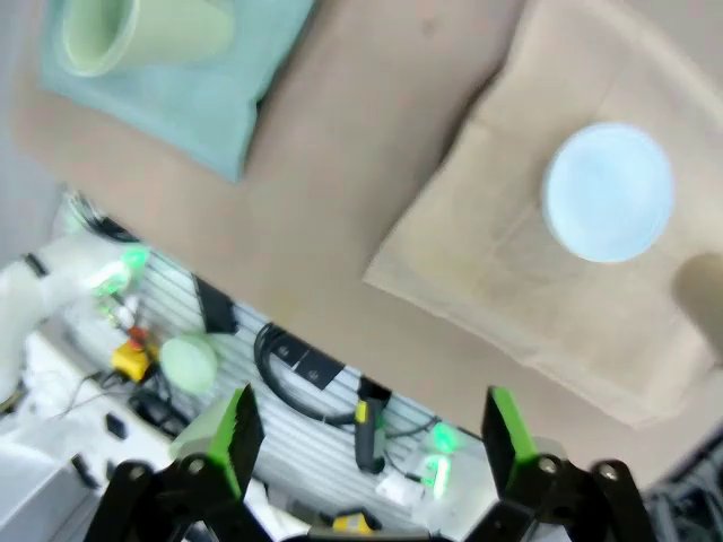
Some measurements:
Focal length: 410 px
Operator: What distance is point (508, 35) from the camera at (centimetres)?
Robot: Approx. 29 cm
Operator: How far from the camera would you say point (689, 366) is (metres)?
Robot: Approx. 0.36 m
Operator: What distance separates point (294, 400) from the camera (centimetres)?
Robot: Approx. 71 cm
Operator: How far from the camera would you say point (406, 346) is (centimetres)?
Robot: Approx. 44 cm
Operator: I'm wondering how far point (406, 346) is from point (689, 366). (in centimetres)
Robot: Approx. 34 cm
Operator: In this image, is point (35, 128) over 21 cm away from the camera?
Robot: Yes
